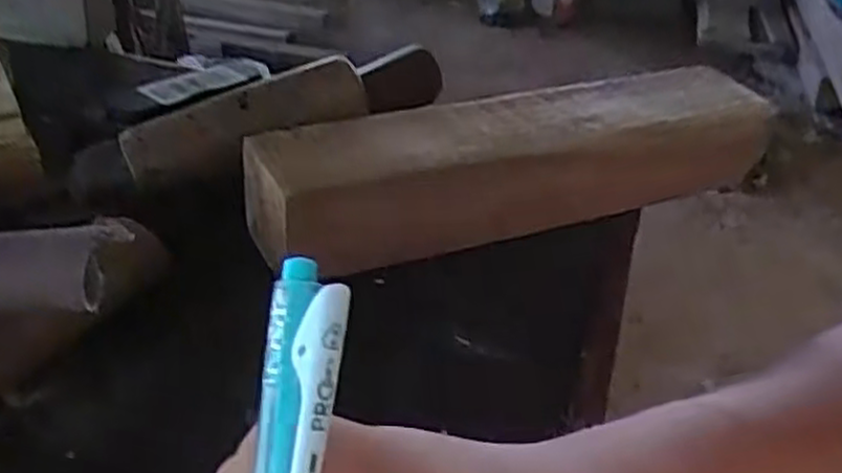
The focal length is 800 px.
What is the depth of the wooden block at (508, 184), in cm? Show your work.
Endpoints: (245, 215), (770, 126)
True size: about 23.3 cm
Apparent size = sqrt((770 - 245)^2 + (215 - 126)^2) = 532 px
Depth = focal length * true size / apparent size = 800 * 23.3 / 532 = 35.0 cm
